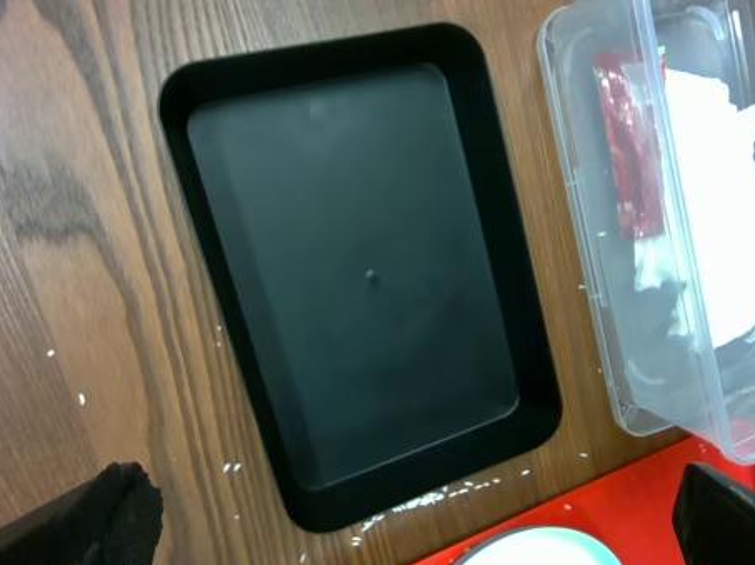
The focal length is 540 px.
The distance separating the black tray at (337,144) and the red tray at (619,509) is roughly 34.8 centimeters.
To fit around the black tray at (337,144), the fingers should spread 19.5 centimeters.
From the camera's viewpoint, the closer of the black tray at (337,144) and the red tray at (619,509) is the black tray.
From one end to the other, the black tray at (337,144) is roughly 28.3 centimeters.
